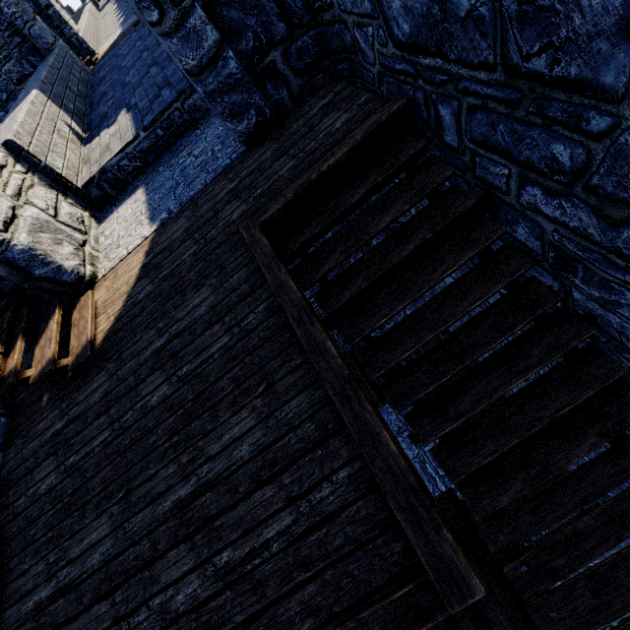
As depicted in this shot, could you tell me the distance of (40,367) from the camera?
11.6 ft

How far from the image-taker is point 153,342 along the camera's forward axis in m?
3.29

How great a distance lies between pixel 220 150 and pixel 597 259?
464cm

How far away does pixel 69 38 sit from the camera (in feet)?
52.5

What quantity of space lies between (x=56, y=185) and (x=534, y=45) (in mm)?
6537

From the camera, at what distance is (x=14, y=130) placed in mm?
4910

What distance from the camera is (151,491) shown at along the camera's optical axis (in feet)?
8.03

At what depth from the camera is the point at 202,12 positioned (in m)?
3.07

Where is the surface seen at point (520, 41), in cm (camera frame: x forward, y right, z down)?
(185, 121, -160)

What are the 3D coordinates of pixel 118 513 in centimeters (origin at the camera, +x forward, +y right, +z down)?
(250, -156, 158)

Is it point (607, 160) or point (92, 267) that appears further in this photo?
point (92, 267)

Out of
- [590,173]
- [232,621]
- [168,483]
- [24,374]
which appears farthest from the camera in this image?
[24,374]

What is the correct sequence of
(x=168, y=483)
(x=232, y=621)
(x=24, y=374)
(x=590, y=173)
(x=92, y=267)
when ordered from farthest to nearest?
(x=92, y=267)
(x=24, y=374)
(x=168, y=483)
(x=590, y=173)
(x=232, y=621)

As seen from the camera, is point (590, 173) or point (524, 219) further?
point (524, 219)

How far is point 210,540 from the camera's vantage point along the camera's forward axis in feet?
6.72

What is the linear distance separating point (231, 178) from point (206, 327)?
214cm

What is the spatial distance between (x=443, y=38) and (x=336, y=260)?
1859 mm

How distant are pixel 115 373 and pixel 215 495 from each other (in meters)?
1.96

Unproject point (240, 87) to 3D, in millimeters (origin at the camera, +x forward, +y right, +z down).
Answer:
(3555, -839, -2572)

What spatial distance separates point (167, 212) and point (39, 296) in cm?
214

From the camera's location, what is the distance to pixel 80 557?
2486 millimetres

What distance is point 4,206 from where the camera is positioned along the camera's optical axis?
12.9ft

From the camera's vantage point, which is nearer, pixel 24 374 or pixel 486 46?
pixel 486 46
